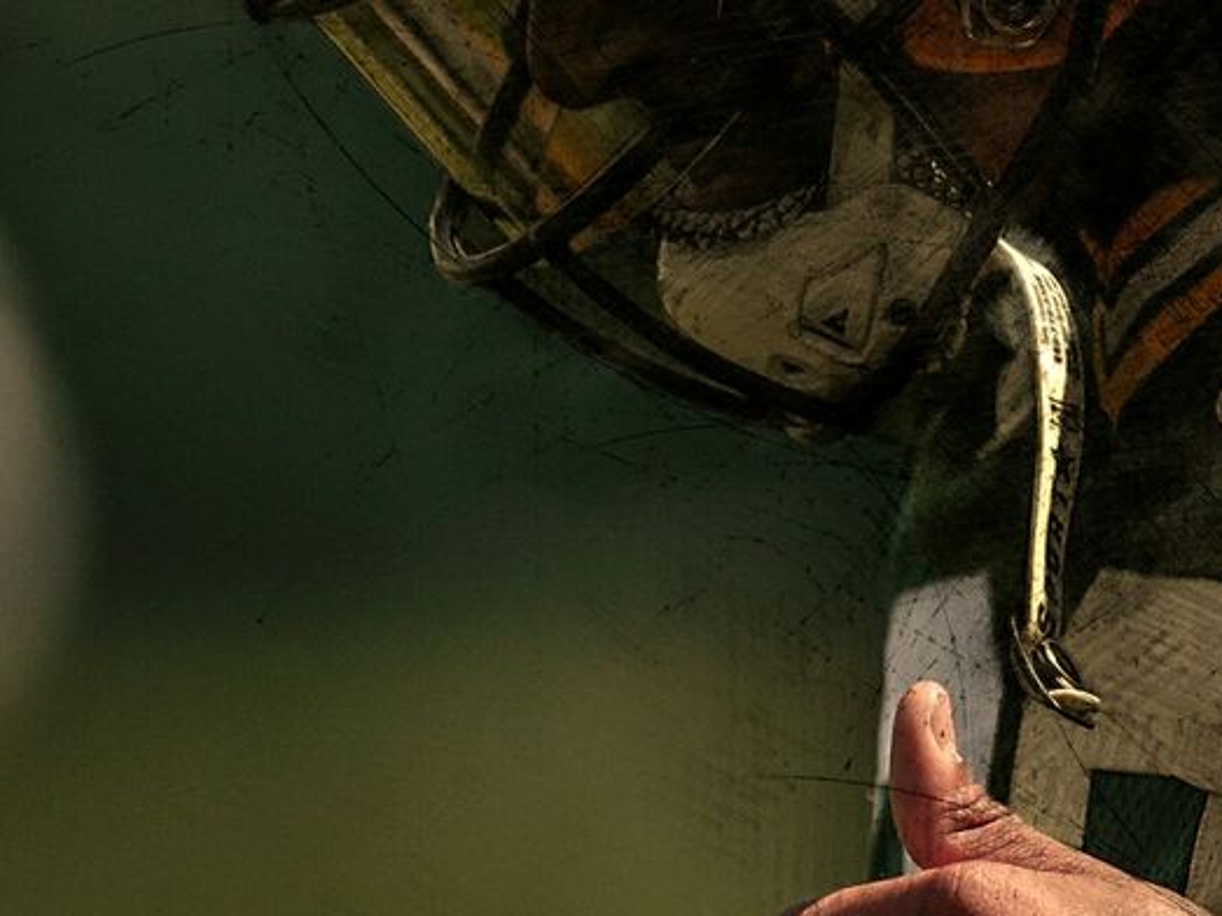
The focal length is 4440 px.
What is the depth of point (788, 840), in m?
0.959
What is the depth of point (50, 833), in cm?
96.9
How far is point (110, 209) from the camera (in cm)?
93.8
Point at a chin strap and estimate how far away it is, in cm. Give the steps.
Pixel: (1047, 484)
Opposite edges: (1040, 260), (1071, 725)
Span in pixels = √((1071 − 1040)² + (725 − 260)²) = 466 px
Real span ≈ 9.7 cm
Distance from the camera = focal length × real span ÷ span in pixels = 4440 × 9.7 ÷ 466 = 92.4 cm
